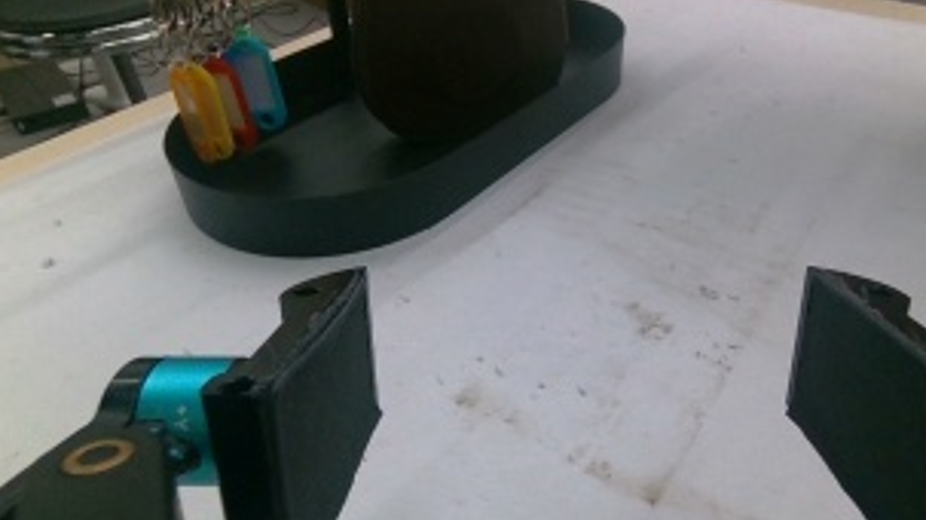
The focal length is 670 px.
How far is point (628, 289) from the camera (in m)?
0.27
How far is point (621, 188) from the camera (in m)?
0.33
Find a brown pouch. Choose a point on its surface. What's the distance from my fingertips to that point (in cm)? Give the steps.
Where the fingertips would meet: at (582, 349), depth ≈ 11.4 cm
Brown pouch: at (459, 22), depth ≈ 31.1 cm
Ahead = object depth - fingertip depth = 31.1 - 11.4 = 19.7 cm
Right of the fingertips ≈ -4.1 cm
Down from the fingertips ≈ -14.0 cm
Distance = √(ahead² + right² + down²) = √(19.7² + (-4.1)² + (-14.0)²) = 24.5 cm
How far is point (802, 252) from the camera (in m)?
0.28
